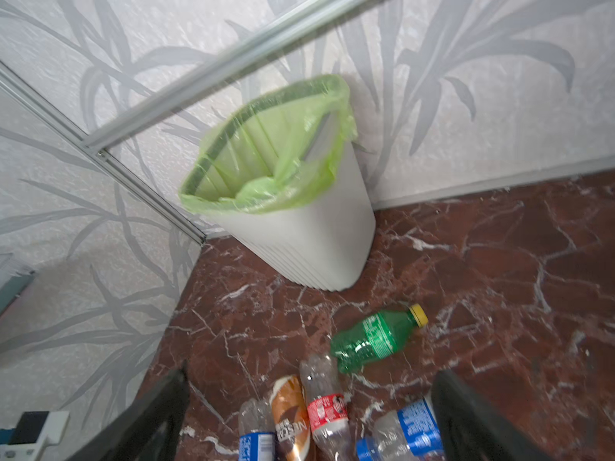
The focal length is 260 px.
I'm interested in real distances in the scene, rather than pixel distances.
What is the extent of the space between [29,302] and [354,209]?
713 millimetres

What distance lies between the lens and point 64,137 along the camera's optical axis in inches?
25.22

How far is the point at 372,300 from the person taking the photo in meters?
0.49

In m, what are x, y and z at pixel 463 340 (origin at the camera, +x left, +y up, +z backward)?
(-0.236, -0.156, -0.392)

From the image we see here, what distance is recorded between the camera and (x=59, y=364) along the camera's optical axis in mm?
584

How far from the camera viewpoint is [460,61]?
0.40 meters

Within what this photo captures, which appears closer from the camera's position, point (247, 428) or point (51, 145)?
point (247, 428)

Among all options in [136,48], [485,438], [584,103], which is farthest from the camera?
[136,48]

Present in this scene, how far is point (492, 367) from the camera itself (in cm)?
36.0

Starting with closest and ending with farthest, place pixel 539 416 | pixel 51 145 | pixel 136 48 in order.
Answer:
pixel 539 416
pixel 136 48
pixel 51 145

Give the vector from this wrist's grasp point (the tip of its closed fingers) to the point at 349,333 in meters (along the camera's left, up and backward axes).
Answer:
(-0.069, -0.106, -0.326)

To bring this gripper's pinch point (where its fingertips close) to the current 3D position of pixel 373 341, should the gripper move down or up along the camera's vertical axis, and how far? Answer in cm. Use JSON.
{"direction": "down", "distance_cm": 10.7}

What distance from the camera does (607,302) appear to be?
1.125 feet

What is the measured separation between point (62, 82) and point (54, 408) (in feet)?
2.19

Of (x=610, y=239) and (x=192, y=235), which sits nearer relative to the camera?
(x=610, y=239)

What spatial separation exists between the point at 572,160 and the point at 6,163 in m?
1.12

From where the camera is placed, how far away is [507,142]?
47.4 cm

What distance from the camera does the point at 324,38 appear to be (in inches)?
16.03

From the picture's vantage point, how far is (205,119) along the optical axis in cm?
56.4

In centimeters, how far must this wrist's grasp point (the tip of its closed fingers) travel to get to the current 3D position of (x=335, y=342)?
35.2

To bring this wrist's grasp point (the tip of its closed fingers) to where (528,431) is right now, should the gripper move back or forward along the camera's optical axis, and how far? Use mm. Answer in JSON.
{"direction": "forward", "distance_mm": 218}

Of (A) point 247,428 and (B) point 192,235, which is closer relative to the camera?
(A) point 247,428

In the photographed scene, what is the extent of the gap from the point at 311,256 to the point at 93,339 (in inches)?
24.83

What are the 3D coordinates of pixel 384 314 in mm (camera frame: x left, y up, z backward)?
(-124, -126, -415)

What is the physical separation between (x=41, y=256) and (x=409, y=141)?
833mm

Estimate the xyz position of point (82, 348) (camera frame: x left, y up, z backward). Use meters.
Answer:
(0.545, -0.267, -0.623)

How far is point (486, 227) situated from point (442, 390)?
1.566 ft
